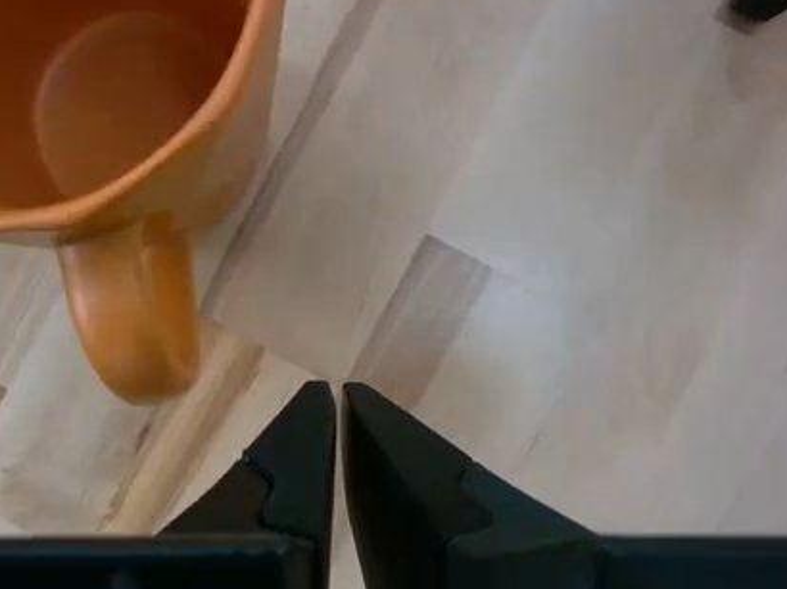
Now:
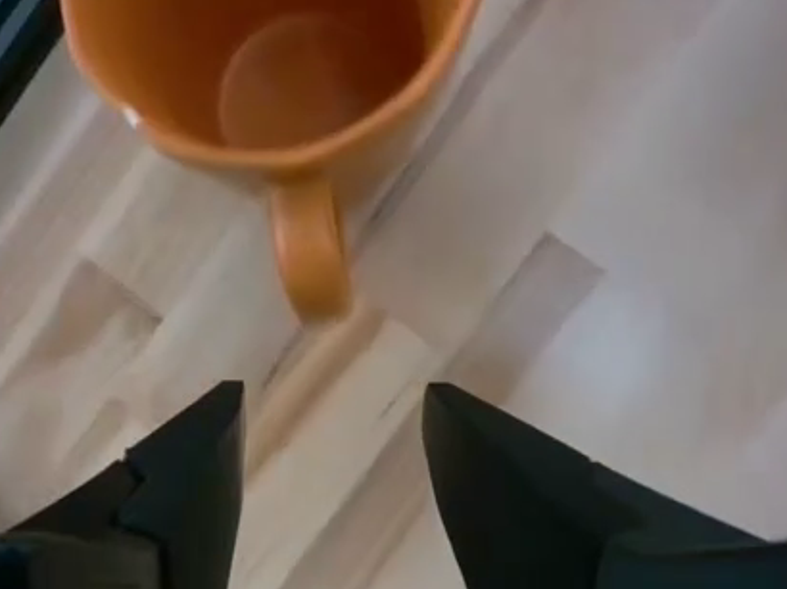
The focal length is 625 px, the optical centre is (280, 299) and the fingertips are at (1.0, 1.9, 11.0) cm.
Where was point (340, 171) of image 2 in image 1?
[154, 207]
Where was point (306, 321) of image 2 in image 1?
[133, 399]
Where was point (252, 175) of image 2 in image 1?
[41, 234]
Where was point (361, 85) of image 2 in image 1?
[194, 94]
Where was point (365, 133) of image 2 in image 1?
[157, 166]
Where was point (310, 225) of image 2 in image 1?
[116, 286]
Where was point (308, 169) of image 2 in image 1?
[98, 220]
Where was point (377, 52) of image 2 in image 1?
[211, 48]
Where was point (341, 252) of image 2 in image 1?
[186, 296]
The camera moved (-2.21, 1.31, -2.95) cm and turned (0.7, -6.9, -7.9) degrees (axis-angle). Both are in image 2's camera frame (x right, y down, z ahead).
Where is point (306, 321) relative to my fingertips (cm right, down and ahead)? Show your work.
Same point in image 1: (133, 399)
Lens distortion: small
Corrected for the turn = (133, 399) rotated by (-0.7, 6.9, 7.9) degrees = (198, 389)
Disparity in x = 198 − 306 = -108 px
Pixels from centre = 198 − 280 = -82 px
Depth = (focal length × move right − pixels from centre × move ahead) ÷ disparity = (625 × (-2.21) − (-82) × (-2.95)) ÷ (-108) = (-1381.25 − 241.9) ÷ (-108) = -1623.15 ÷ (-108) = 15.0 cm
Right of the camera = (x − centre x) × depth ÷ focal length = (306 − 280) × 15.0 ÷ 625 = 0.6 cm
Down from the camera = (y − centre y) × depth ÷ focal length = (321 − 299) × 15.0 ÷ 625 = 0.5 cm
Offset = (right, down, depth) − fingertips = (0.6, 0.5, 15.0) − (1.0, 1.9, 11.0) = (-0.4, -1.4, 4.0) cm
Between the fingers? no
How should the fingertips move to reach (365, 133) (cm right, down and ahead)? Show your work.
Same point in image 1: (157, 166)
Lens distortion: small
Corrected for the turn = (157, 166) rotated by (-0.7, 6.9, 7.9) degrees = (252, 166)
Disparity in x = 252 − 365 = -113 px
Pixels from centre = 252 − 280 = -28 px
Depth = (focal length × move right − pixels from centre × move ahead) ÷ disparity = (625 × (-2.21) − (-28) × (-2.95)) ÷ (-113) = (-1381.25 − 82.6) ÷ (-113) = -1463.85 ÷ (-113) = 13.0 cm
Right of the camera = (x − centre x) × depth ÷ focal length = (365 − 280) × 13.0 ÷ 625 = 1.8 cm
Down from the camera = (y − centre y) × depth ÷ focal length = (133 − 299) × 13.0 ÷ 625 = -3.5 cm
Offset = (right, down, depth) − fingertips = (1.8, -3.5, 13.0) − (1.0, 1.9, 11.0) = (0.8, -5.4, 2.0) cm
Between the fingers? no
